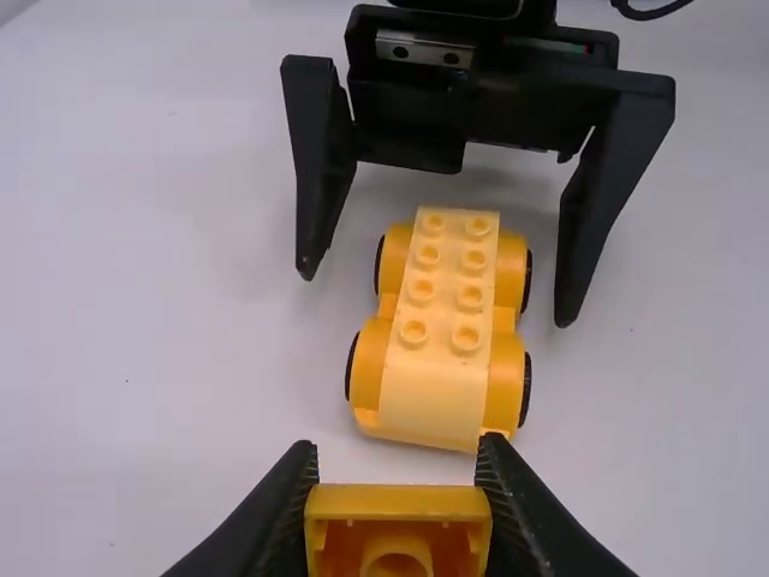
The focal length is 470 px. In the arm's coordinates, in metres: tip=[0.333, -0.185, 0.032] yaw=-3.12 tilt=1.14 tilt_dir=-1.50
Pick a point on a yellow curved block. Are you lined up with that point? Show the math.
Yellow curved block: pixel (439, 361)
Spot straight below the gripper: (419, 539)
Error right in the image: about 0.011 m
Error up in the image: about 0.041 m
Image right, in the arm's axes = (cos(yaw), sin(yaw)) = (cos(-3.12), sin(-3.12)) = (-1.000, -0.022)
Image up, in the arm's axes = (-sin(yaw), cos(yaw)) = (0.022, -1.000)
Move = error right * image right + error up * image up = 0.011 * (-1.000, -0.022) + 0.041 * (0.022, -1.000) = (-0.010, -0.041) m
Goal = tip + move = (0.333, -0.185) + (-0.010, -0.041) = (0.323, -0.226) m
Distance to move = sqrt((-0.010)^2 + (-0.041)^2) = 0.042 m
Lined up (within 0.02 m)? 0.042 >= 0.02, so no
